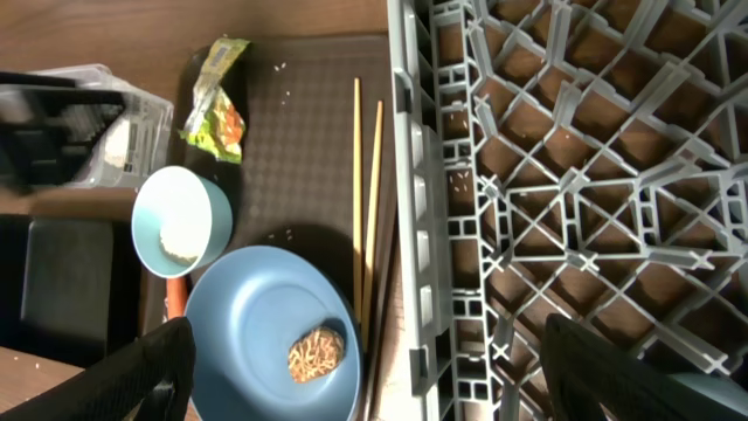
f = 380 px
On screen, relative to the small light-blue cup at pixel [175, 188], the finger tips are lower.
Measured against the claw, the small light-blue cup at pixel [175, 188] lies left.
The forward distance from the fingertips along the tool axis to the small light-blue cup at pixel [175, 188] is 0.326 m.
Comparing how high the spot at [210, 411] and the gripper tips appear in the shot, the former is lower.
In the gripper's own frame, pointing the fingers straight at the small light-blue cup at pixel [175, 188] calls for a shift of 0.223 m left and 0.087 m down.
